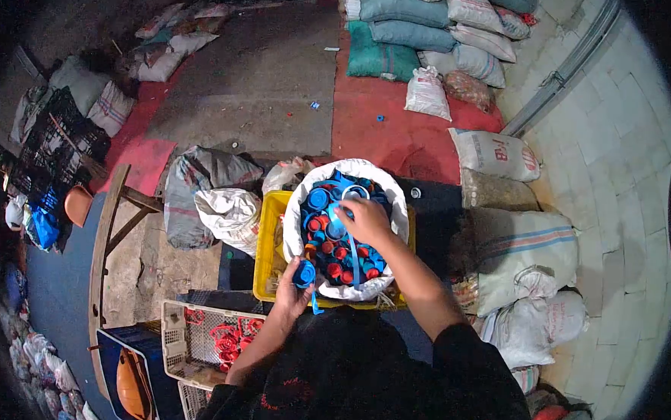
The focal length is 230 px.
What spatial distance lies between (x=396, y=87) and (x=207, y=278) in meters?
2.177

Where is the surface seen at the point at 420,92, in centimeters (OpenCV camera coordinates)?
(69.6, -96.2, 164.7)

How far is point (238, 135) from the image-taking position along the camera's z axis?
5.449 ft

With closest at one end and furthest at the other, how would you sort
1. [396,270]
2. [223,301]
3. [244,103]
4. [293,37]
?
1. [396,270]
2. [223,301]
3. [244,103]
4. [293,37]

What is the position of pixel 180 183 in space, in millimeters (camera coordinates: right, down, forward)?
(-907, -159, 1135)

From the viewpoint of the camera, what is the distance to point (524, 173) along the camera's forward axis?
52.81 inches

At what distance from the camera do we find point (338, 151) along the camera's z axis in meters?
1.619

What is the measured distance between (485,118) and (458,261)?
1.559 meters

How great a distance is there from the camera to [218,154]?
132.1cm

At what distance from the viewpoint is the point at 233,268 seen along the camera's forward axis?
1388 millimetres

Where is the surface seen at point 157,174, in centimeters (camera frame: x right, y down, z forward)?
(-144.1, -29.6, 145.6)

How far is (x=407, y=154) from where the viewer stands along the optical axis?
1622 millimetres

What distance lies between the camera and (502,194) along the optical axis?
1.317 metres

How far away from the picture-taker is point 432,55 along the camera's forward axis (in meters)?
1.805

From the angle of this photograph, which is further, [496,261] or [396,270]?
[496,261]

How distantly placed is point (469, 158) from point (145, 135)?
9.065 feet

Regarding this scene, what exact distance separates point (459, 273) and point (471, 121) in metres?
1.485

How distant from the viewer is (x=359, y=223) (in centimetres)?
49.9

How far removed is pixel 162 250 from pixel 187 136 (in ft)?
3.199

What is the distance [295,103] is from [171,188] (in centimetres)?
121.0

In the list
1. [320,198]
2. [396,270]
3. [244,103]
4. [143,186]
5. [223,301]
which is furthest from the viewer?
[244,103]

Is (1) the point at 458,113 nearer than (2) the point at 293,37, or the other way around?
(1) the point at 458,113
